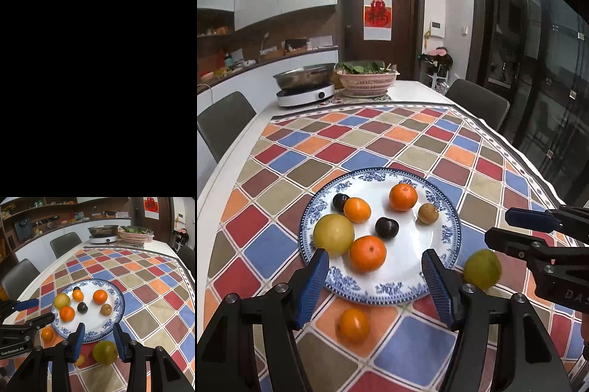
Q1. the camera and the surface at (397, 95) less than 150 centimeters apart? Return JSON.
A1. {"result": true}

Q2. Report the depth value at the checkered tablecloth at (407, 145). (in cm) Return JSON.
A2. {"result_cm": 40.8}

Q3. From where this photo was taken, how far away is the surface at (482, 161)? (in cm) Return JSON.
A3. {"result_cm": 39.8}

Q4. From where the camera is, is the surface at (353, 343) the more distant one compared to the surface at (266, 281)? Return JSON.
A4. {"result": false}

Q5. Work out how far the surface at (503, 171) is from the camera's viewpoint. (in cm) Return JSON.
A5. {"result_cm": 38.1}

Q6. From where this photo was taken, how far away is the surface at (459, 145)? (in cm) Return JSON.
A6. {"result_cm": 43.6}

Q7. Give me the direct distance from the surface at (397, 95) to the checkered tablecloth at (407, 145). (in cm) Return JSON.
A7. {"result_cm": 43.6}

